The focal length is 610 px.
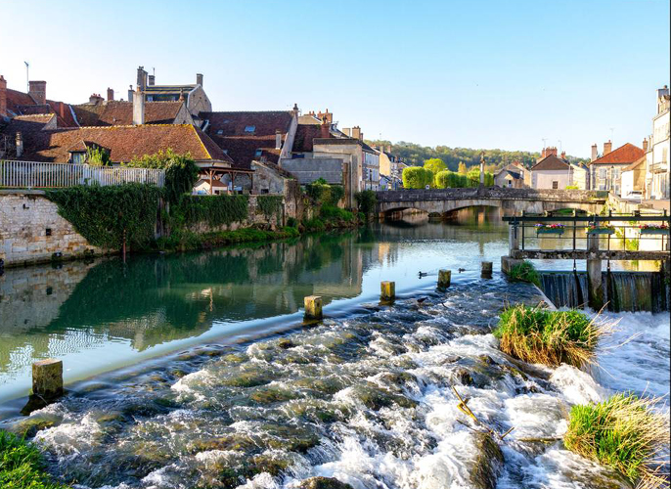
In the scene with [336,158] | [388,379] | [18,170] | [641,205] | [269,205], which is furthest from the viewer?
[336,158]

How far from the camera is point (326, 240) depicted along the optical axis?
119ft

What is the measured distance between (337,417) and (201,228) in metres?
23.0

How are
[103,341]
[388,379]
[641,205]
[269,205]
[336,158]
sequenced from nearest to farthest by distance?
[388,379] → [103,341] → [641,205] → [269,205] → [336,158]

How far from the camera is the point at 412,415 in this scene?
328 inches

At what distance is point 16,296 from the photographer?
1644 cm

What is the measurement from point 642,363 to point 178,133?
28503 mm

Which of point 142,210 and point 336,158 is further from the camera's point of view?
point 336,158

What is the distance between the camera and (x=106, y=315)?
595 inches

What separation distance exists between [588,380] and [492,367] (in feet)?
4.93

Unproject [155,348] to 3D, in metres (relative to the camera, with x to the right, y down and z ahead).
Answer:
(-3.50, 2.02, 11.81)

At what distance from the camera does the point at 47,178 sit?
2320cm

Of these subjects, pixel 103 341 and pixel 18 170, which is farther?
pixel 18 170

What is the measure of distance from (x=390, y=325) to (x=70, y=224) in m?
15.1

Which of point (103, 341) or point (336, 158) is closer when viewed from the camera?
point (103, 341)

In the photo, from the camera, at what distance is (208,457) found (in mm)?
6879

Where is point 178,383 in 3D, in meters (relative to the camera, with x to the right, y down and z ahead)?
(-2.40, 2.13, 9.30)

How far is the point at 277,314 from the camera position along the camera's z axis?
14.9 m

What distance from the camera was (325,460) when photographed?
23.3 feet

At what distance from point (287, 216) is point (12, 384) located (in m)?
29.7

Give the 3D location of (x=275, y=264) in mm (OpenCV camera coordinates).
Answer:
(-2471, 824, 25031)

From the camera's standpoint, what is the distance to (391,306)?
15.6m

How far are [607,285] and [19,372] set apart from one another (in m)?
15.3
